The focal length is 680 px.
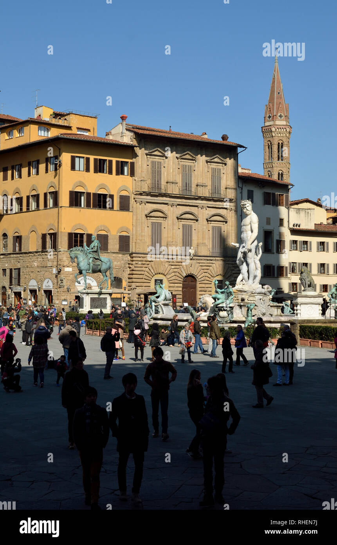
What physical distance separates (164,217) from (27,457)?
48.8 metres

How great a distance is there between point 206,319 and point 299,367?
11104mm

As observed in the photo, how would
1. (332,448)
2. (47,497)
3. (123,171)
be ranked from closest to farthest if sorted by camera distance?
(47,497) < (332,448) < (123,171)

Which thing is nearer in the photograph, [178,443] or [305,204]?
[178,443]

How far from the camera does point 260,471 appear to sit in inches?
327

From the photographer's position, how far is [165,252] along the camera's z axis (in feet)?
187

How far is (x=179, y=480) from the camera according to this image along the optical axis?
792 centimetres

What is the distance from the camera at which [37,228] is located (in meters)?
55.2

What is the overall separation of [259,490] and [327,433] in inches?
129

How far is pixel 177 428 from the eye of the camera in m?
10.9

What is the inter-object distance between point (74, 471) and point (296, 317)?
25155 mm

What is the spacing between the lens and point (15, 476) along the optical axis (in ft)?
26.4

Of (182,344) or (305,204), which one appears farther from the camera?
(305,204)

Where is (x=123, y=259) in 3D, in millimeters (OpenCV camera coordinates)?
(-3645, -1062, 55312)

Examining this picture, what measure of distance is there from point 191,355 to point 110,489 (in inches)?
600

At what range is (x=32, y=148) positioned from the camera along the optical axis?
2201 inches

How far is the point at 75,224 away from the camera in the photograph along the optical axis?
5347 centimetres

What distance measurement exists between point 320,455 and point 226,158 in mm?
53262

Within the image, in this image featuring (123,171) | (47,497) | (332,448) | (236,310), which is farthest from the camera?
(123,171)

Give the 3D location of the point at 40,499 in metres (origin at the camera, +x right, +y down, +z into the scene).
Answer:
(-1.35, 2.37, 7.16)

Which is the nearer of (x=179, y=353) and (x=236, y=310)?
(x=179, y=353)

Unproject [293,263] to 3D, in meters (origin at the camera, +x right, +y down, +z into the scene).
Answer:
(12.23, -0.90, 66.69)
